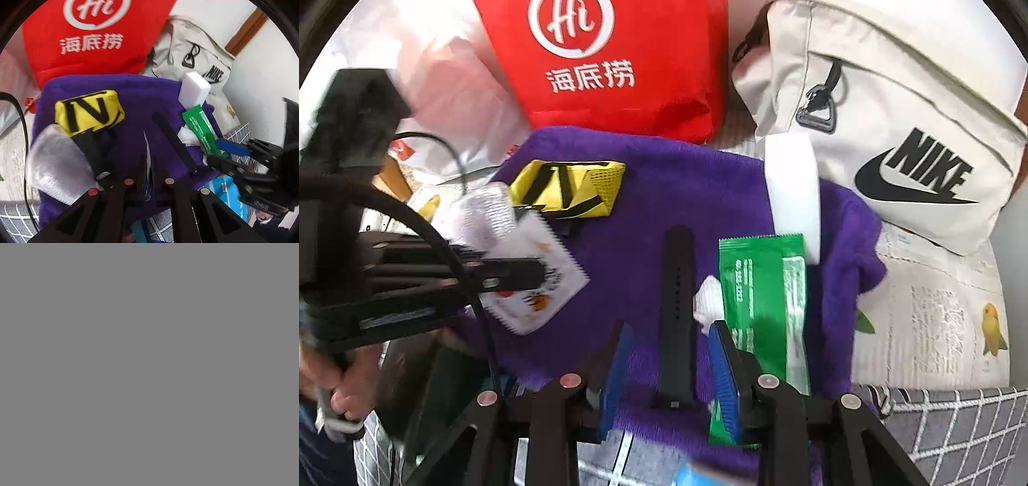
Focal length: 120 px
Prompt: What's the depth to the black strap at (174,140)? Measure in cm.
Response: 20.1

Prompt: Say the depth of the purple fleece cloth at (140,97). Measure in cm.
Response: 21.2

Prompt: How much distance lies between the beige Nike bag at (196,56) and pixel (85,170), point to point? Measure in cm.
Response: 30.5

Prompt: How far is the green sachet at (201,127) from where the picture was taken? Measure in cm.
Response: 20.2

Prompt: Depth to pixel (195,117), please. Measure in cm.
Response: 20.5

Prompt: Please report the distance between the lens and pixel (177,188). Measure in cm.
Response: 7.0

